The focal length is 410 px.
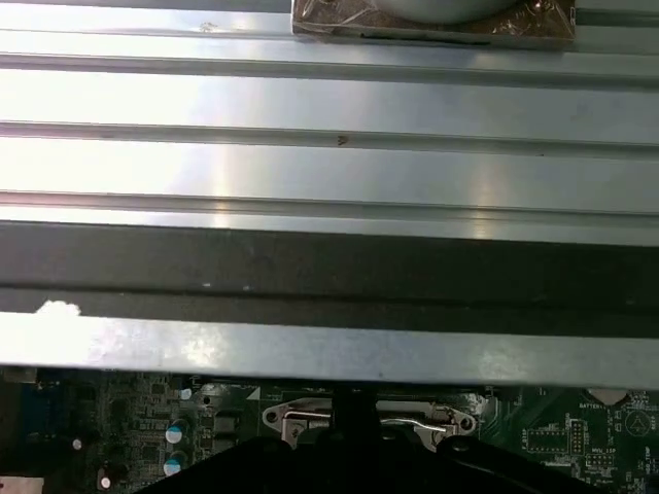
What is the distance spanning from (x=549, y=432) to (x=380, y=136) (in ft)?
0.586

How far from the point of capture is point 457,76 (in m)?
0.239

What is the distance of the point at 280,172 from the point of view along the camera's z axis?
23.6 centimetres

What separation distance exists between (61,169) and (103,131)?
3.2 centimetres

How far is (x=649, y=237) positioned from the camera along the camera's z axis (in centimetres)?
23.3

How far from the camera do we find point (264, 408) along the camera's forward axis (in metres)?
0.197

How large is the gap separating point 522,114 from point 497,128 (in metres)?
0.017

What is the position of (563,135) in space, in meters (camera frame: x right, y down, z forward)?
(0.138, -0.068, 0.236)

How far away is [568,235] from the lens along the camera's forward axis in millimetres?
233

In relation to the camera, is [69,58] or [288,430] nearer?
[288,430]

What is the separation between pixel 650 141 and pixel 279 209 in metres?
0.219

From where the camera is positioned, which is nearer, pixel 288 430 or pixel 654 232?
pixel 288 430

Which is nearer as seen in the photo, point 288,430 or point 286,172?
point 288,430

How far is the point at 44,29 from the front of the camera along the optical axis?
0.776ft

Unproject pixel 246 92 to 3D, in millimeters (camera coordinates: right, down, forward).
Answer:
(-47, -93, 236)

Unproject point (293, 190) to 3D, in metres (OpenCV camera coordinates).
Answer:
(-0.019, -0.035, 0.235)

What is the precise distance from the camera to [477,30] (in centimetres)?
22.8

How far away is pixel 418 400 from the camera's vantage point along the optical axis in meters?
0.196

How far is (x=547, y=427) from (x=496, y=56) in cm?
20.5

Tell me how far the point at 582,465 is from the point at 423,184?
0.534ft

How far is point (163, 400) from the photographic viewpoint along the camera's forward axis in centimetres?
19.7
